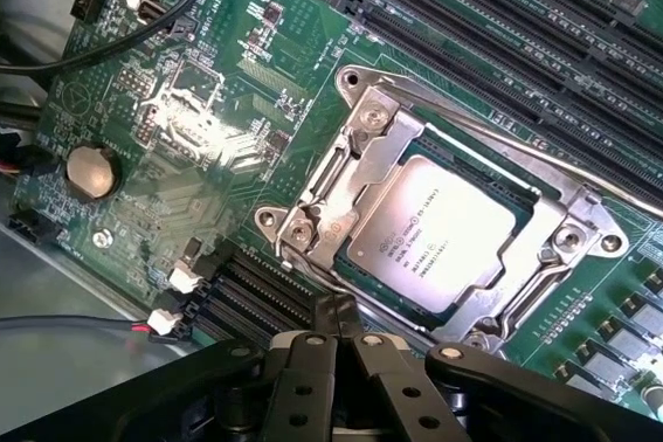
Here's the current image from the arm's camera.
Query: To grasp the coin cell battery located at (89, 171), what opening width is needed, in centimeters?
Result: 2.1 cm
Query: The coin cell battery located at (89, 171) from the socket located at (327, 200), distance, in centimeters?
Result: 9.1 cm
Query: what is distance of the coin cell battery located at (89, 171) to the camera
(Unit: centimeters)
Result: 17.1 cm
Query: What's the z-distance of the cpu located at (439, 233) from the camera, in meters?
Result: 0.144 m
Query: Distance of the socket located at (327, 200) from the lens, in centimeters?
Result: 15.2 cm
